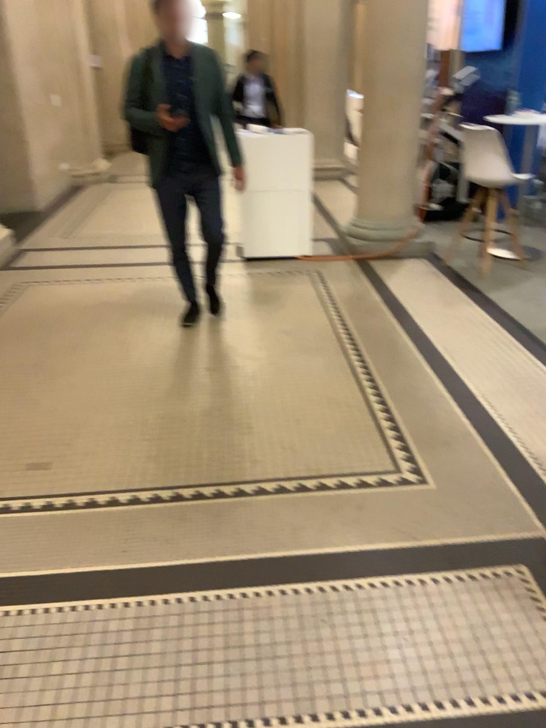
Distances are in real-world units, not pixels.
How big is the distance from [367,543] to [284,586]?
1.10ft

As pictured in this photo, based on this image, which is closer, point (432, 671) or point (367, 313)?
point (432, 671)

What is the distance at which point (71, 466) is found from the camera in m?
2.52

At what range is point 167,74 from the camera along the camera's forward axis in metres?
3.39

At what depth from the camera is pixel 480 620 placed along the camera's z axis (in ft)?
5.85

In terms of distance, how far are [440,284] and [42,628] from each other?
3.67 metres

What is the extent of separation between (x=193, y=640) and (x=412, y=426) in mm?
1408

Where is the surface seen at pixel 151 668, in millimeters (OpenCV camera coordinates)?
(-337, 835, 1660)

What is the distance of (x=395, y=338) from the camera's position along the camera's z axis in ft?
12.0

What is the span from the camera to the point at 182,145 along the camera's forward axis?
11.5 ft

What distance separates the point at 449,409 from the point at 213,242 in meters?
1.80

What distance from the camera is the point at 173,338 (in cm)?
372

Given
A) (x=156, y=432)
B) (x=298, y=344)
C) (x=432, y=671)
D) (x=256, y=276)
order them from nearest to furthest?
(x=432, y=671) < (x=156, y=432) < (x=298, y=344) < (x=256, y=276)

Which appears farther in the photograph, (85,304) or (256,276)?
(256,276)

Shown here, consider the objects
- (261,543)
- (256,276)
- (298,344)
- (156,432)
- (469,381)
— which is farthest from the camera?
(256,276)

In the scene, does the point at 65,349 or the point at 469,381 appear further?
the point at 65,349

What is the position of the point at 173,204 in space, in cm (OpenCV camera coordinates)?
(-62, -96, 373)

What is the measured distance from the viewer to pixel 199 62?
345 cm

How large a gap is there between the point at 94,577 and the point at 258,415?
1134mm

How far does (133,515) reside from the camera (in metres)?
2.24

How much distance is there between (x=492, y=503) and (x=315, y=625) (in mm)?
863

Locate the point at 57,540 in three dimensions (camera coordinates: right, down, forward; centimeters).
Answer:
(-76, 62, 212)

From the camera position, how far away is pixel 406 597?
187 centimetres
